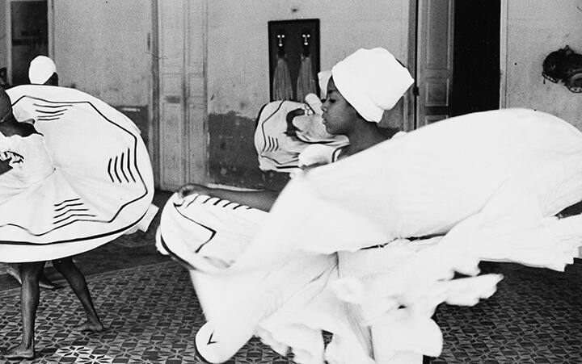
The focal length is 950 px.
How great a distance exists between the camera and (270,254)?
300 centimetres

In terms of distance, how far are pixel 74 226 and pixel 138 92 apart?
645 cm

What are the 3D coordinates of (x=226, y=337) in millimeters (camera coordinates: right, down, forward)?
(-216, 524, 3191)

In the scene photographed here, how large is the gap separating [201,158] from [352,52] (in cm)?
246

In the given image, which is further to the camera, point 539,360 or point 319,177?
point 539,360

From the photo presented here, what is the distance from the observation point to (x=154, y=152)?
11.0 meters

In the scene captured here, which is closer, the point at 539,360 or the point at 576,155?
the point at 576,155

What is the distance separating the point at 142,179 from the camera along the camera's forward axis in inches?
204

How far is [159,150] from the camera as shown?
10922 millimetres

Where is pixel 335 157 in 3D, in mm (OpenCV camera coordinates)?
(163, -90, 3512)

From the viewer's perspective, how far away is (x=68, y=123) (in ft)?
17.5

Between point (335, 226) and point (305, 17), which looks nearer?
point (335, 226)

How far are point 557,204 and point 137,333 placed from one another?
9.27ft

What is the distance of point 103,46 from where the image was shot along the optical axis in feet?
37.2

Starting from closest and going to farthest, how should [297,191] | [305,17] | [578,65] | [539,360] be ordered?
[297,191] < [539,360] < [578,65] < [305,17]

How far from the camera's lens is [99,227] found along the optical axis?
4797mm

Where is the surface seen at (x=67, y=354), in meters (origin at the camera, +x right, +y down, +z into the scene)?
(-1.16, 0.89, 4.91)

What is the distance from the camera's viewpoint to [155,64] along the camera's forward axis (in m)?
10.7

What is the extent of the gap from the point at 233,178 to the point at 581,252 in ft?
13.1

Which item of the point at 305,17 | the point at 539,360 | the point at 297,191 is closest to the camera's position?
the point at 297,191

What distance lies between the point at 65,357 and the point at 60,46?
300 inches

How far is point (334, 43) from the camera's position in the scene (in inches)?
353

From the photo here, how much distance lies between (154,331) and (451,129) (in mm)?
2843
